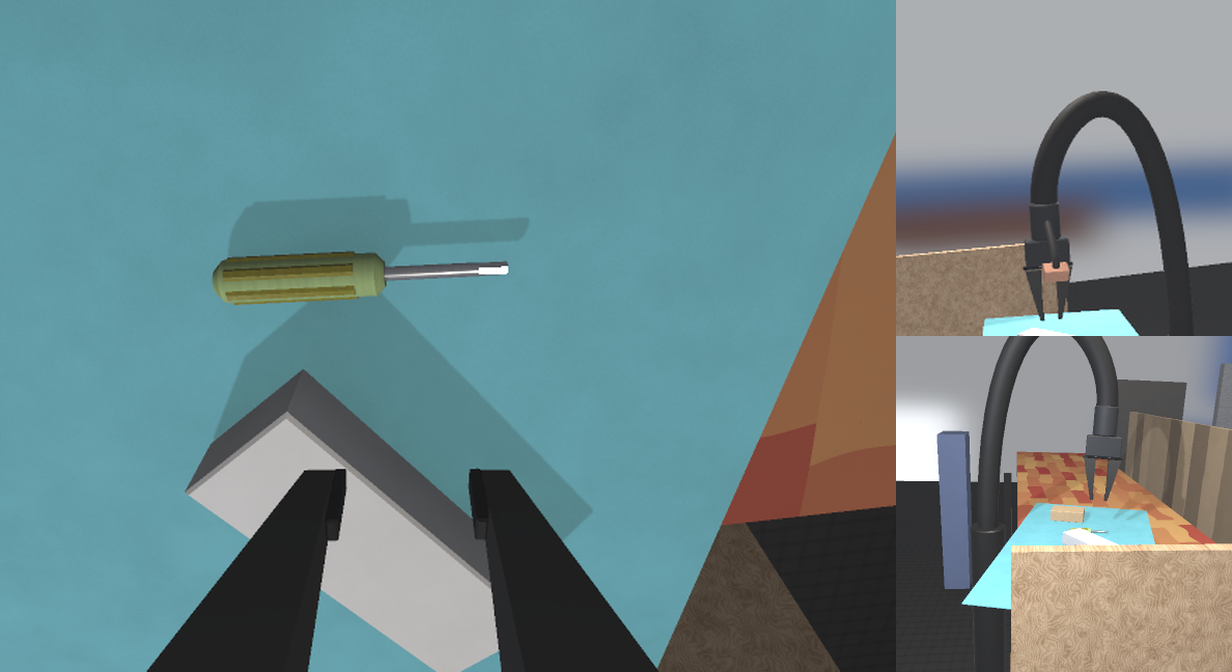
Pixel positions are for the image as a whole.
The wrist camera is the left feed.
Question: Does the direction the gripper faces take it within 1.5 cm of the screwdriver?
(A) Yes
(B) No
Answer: B

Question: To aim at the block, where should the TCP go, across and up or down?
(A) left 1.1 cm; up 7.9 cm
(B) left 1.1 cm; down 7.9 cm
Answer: B

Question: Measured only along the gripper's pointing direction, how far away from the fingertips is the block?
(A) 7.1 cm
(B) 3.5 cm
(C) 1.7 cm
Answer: A

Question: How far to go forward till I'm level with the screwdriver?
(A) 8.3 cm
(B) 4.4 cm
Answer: A

